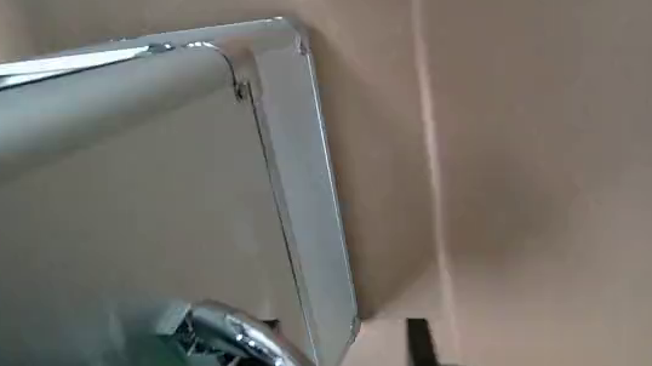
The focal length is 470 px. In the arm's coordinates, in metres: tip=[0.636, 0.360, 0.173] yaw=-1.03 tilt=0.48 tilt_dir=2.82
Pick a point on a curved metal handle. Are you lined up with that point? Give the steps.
Curved metal handle: pixel (226, 329)
Where the gripper would land: (345, 338)
Offset right in the image ≈ -0.026 m
Offset up in the image ≈ 0.017 m
Image right, in the arm's axes = (cos(yaw), sin(yaw)) = (cos(-1.03), sin(-1.03)) = (0.515, -0.857)
Image up, in the arm's axes = (-sin(yaw), cos(yaw)) = (0.857, 0.515)
Move = offset right × image right + offset up × image up = -0.026 × (0.515, -0.857) + 0.017 × (0.857, 0.515) = (0.001, 0.031) m
Target = tip + move = (0.636, 0.360) + (0.001, 0.031) = (0.637, 0.391) m
Length of the move = √(0.001² + 0.031²) = 0.031 m
Lined up (within 0.02 m)? 0.031 ≥ 0.02, so no
